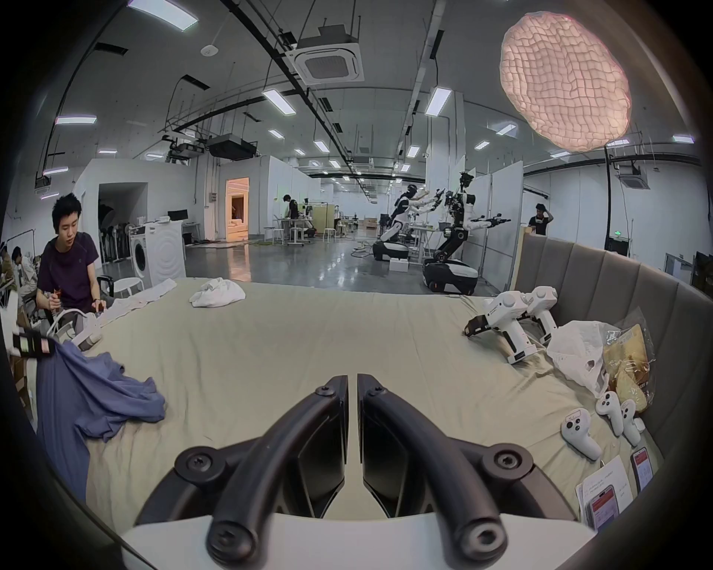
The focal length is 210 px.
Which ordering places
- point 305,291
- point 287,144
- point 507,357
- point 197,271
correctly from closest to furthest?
point 507,357 < point 305,291 < point 197,271 < point 287,144

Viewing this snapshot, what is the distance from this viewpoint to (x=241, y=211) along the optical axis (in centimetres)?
654.8

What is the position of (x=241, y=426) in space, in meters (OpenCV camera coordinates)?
(-0.197, 0.241, 0.274)

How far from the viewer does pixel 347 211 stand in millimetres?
6865

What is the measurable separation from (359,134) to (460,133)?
3.675 m

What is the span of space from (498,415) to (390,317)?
482 mm

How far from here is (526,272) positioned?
0.801 meters

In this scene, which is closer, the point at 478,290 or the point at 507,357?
the point at 507,357

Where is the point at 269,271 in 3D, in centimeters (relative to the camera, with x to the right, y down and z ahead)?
(-139.9, -22.1, 320.7)

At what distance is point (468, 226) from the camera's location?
2208 mm

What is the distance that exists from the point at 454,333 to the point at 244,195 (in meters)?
7.878

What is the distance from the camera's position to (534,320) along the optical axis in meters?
0.630

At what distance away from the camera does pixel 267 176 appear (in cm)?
593.4

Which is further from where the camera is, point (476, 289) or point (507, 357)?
point (476, 289)

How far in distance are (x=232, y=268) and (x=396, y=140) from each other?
6.811m

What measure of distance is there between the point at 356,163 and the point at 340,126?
1581 mm

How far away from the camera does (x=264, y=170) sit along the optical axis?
5.912 meters

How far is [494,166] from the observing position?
5.673 metres

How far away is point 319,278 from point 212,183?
20.962ft

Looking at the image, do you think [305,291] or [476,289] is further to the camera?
[476,289]

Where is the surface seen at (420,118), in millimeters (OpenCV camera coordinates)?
(1962, -5131, 4952)

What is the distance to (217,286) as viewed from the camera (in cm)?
76.0

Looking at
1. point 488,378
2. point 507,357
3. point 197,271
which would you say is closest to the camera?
point 488,378
